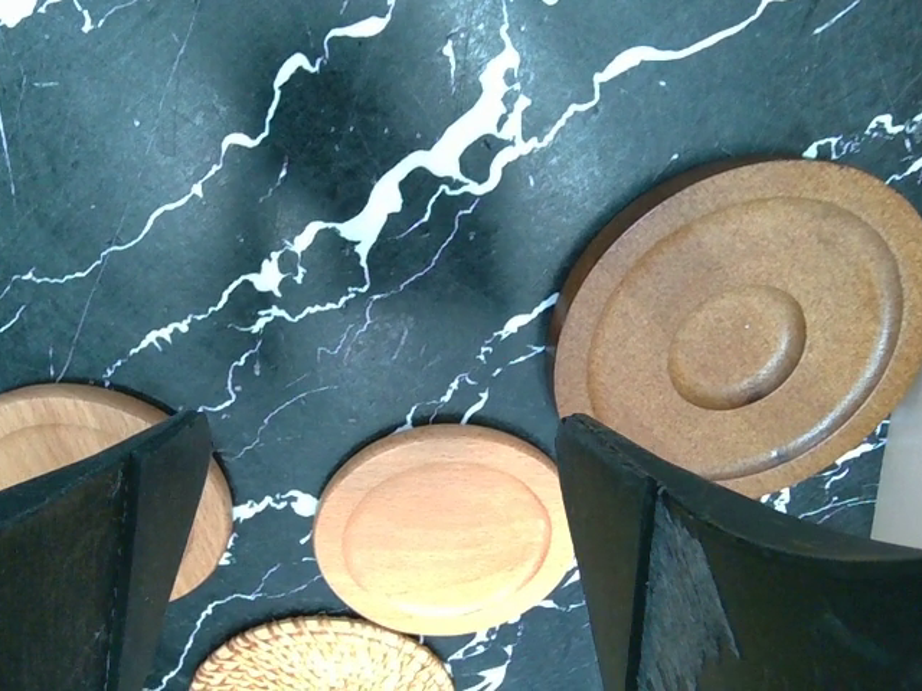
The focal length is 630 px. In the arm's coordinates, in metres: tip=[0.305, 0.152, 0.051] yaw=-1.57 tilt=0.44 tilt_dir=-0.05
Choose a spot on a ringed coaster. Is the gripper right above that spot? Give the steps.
Ringed coaster: at (751, 324)
Where the gripper would land: (380, 356)
Offset right in the picture ~ 0.107 m
Offset up in the picture ~ 0.010 m
Picture right, in the arm's axes = (cos(yaw), sin(yaw)) = (cos(-1.57), sin(-1.57)) = (0.001, -1.000)
Picture up, in the arm's axes = (-sin(yaw), cos(yaw)) = (1.000, 0.001)
Move = offset right * picture right + offset up * picture up = 0.107 * (0.001, -1.000) + 0.010 * (1.000, 0.001) = (0.010, -0.107) m
Goal = tip + move = (0.305, 0.152) + (0.010, -0.107) = (0.315, 0.045) m
Distance to move = sqrt(0.010**2 + (-0.107)**2) = 0.107 m
Lined up (within 0.02 m)? 0.107 >= 0.02, so no
